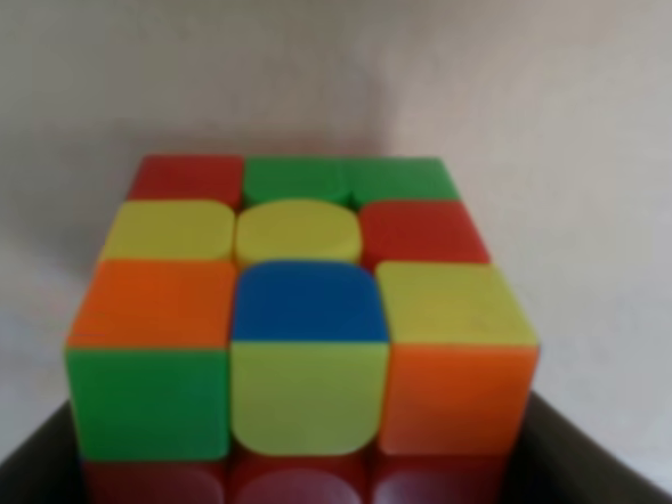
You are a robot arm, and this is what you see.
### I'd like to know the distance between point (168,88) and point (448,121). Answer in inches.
2.2 inches

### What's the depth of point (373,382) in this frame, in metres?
0.086 metres

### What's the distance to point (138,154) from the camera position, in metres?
0.139 metres

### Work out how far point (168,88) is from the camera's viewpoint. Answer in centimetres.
13.3 centimetres

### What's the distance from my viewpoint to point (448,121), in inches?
5.5 inches

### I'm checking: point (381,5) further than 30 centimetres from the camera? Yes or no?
no

